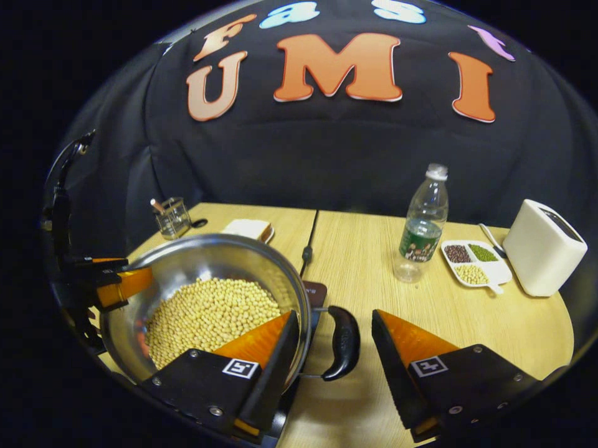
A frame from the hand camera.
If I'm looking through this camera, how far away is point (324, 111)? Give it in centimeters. 47.8cm
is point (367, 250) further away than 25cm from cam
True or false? true
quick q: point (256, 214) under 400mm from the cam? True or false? false
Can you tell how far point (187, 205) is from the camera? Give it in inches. 28.2in
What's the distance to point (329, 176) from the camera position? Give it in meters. 0.591m
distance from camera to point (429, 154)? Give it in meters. 0.458m
